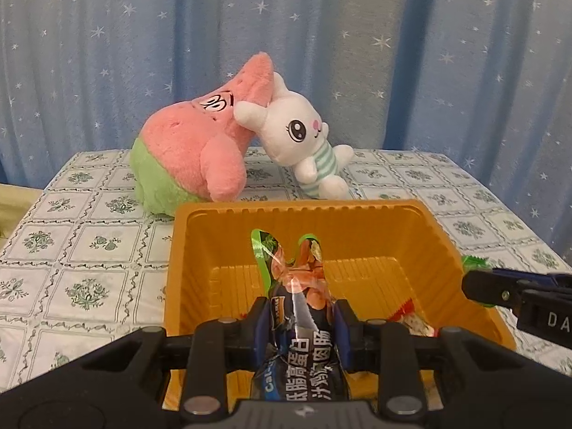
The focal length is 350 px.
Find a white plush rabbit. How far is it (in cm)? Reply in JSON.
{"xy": [291, 130], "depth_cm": 42.7}
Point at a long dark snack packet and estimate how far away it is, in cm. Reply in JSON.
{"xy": [301, 369], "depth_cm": 12.3}
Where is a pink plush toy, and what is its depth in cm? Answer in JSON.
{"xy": [188, 151], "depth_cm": 37.5}
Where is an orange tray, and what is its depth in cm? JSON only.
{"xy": [386, 252], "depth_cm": 40.0}
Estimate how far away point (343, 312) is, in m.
0.124
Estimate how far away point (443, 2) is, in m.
0.586
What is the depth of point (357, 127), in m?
0.684
